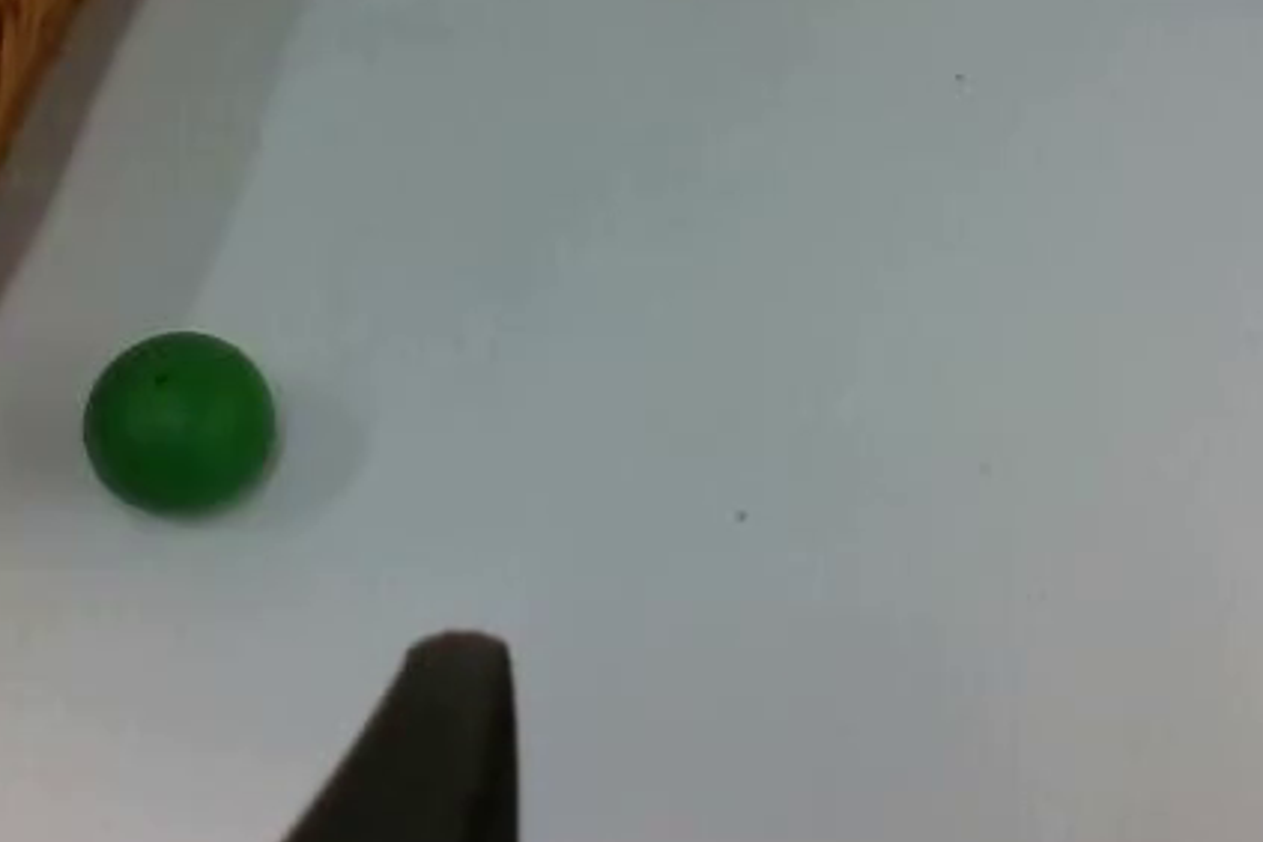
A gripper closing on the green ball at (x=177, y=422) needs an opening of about 4.4 cm.
